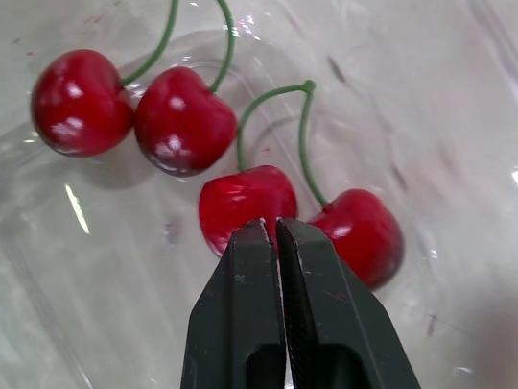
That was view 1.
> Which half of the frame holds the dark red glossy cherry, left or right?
left
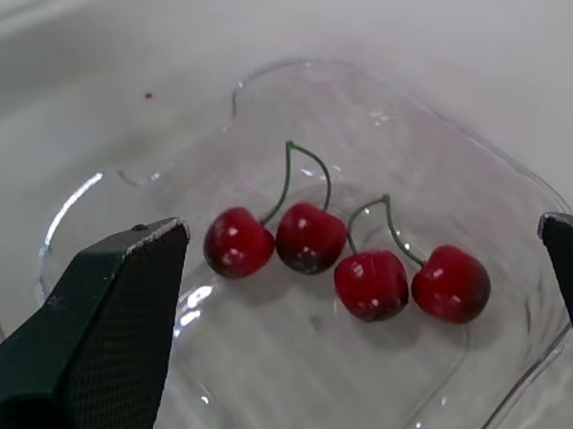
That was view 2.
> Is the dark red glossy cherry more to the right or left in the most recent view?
right
